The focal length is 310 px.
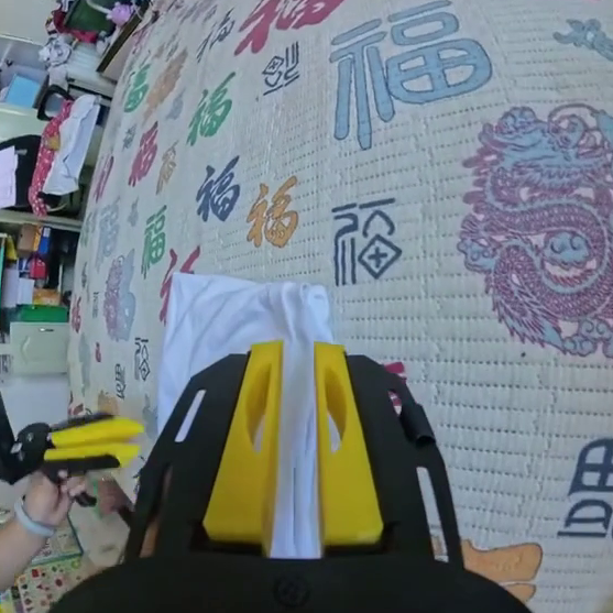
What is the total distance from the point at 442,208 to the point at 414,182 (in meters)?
0.03

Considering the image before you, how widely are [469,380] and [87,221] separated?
0.88m

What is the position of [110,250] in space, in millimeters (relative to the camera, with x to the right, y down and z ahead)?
(-365, -115, 514)

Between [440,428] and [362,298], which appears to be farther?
[362,298]

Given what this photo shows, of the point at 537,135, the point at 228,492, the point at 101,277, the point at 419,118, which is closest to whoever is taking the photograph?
the point at 228,492

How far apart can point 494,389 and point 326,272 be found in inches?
5.04

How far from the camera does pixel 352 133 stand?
206 millimetres

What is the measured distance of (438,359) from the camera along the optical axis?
16.0 centimetres

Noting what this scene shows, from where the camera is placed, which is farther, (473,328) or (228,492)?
(473,328)

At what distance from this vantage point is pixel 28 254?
1.54 meters

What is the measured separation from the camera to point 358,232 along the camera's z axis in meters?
0.20

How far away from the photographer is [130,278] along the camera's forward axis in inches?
16.98

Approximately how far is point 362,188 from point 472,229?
0.08 metres

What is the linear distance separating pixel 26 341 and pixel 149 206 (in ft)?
6.23

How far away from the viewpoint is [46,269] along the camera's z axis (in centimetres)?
175.3

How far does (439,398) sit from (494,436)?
0.04 m

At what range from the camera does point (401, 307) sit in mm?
176

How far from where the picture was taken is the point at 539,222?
13.3 centimetres

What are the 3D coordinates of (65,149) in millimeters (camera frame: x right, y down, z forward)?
(-895, -631, 892)

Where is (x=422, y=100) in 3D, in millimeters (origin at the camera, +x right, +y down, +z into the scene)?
(76, -139, 176)

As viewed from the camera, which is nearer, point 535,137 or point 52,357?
point 535,137

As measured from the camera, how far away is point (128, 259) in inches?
17.47

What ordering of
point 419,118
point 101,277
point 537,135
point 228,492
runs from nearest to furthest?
point 228,492 → point 537,135 → point 419,118 → point 101,277
